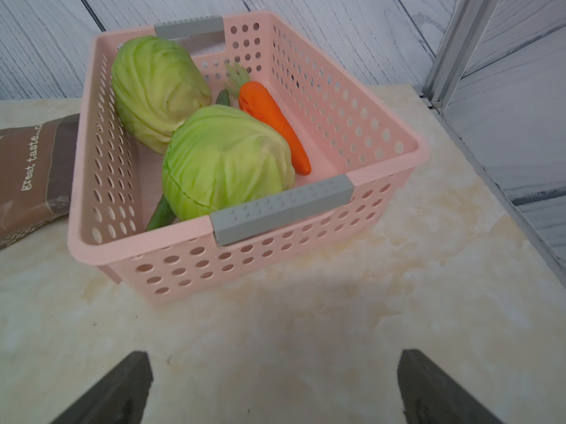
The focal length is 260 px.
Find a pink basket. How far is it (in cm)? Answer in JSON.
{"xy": [280, 209], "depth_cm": 13.3}
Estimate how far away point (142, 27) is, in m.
0.280
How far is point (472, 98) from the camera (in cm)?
34.3
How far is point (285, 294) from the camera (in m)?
0.190
